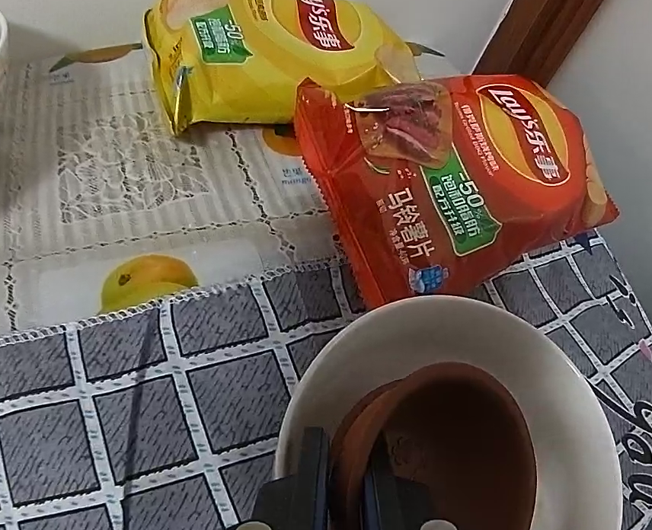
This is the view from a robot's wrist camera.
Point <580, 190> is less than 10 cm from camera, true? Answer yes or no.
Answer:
No.
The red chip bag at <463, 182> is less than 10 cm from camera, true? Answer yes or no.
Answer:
No.
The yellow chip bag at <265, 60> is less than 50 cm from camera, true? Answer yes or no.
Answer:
Yes.
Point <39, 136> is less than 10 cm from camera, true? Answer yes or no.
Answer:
No.
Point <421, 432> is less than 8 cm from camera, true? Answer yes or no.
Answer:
No.
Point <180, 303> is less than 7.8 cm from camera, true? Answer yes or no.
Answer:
No.
